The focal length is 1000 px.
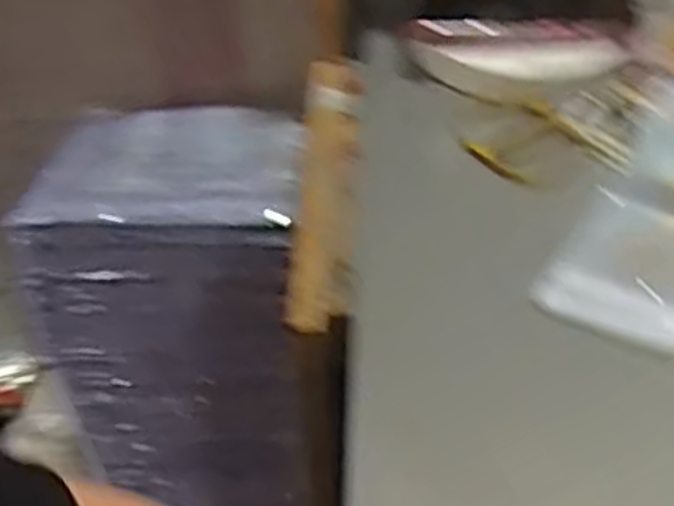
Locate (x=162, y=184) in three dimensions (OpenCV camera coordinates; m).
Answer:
(-0.127, -0.050, 0.739)

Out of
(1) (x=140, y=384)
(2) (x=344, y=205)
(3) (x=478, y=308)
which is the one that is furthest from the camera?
(1) (x=140, y=384)

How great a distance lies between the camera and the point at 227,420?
832mm

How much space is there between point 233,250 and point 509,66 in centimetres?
23.6

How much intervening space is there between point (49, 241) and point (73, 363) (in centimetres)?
12.4

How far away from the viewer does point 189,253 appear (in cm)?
70.2

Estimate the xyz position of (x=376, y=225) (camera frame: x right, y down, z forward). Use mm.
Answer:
(25, -17, 628)

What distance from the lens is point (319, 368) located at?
1.930 ft

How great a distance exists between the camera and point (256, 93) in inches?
33.42

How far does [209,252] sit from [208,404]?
17.3 cm

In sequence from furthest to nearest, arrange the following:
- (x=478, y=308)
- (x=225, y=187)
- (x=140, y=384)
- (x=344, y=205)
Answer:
(x=140, y=384) > (x=225, y=187) > (x=344, y=205) > (x=478, y=308)

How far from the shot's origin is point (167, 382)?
2.627 feet

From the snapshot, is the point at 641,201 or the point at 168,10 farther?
the point at 168,10

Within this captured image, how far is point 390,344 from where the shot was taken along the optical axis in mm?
576

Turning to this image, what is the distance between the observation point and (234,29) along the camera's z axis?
0.80 m

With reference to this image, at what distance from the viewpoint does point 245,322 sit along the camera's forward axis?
2.470 feet

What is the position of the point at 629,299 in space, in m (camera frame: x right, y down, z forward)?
(0.165, 0.026, 0.556)

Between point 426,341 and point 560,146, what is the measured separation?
0.579 ft

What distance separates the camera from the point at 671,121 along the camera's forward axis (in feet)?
2.08

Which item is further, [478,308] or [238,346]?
[238,346]

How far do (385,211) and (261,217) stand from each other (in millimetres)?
94

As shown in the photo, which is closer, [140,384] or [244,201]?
[244,201]

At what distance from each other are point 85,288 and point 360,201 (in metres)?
0.22
